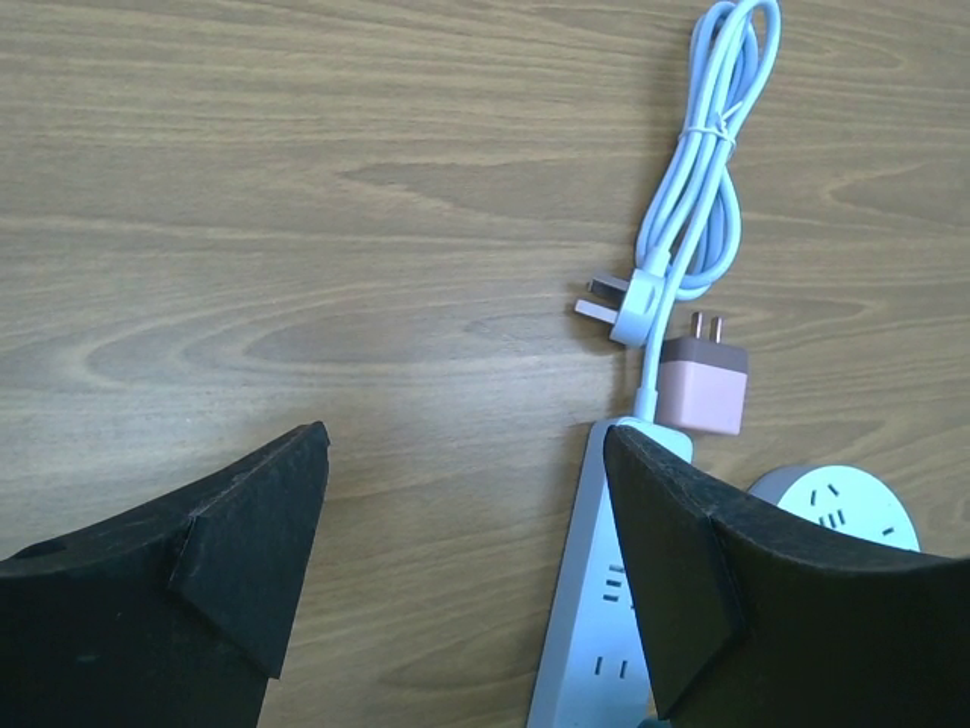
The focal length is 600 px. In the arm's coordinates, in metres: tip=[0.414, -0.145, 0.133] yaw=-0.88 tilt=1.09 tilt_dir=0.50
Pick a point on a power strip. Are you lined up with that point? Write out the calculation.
Power strip: at (591, 681)
Where the gripper would land if lowered straight down: (385, 452)
Gap right in the image ≈ 0.087 m
Gap up in the image ≈ -0.098 m
Image right, in the arm's axes = (cos(yaw), sin(yaw)) = (cos(-0.88), sin(-0.88)) = (0.637, -0.771)
Image up, in the arm's axes = (-sin(yaw), cos(yaw)) = (0.771, 0.637)
Move = gap right × image right + gap up × image up = 0.087 × (0.637, -0.771) + (-0.098) × (0.771, 0.637) = (-0.020, -0.130) m
New position = tip + move = (0.414, -0.145) + (-0.020, -0.130) = (0.394, -0.275) m
Distance to move = √((-0.020)² + (-0.130)²) = 0.132 m
Lined up (within 0.02 m)? 0.132 ≥ 0.02, so no
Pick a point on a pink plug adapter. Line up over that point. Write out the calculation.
Pink plug adapter: at (702, 382)
Where the gripper would land if lowered straight down: (385, 452)
Gap right in the image ≈ 0.148 m
Gap up in the image ≈ 0.033 m
Image right, in the arm's axes = (cos(yaw), sin(yaw)) = (cos(-0.88), sin(-0.88)) = (0.637, -0.771)
Image up, in the arm's axes = (-sin(yaw), cos(yaw)) = (0.771, 0.637)
Move = gap right × image right + gap up × image up = 0.148 × (0.637, -0.771) + 0.033 × (0.771, 0.637) = (0.120, -0.093) m
New position = tip + move = (0.414, -0.145) + (0.120, -0.093) = (0.534, -0.238) m
Distance to move = √(0.120² + (-0.093)²) = 0.152 m
Already lined up (within 0.02 m)? 0.152 ≥ 0.02, so no
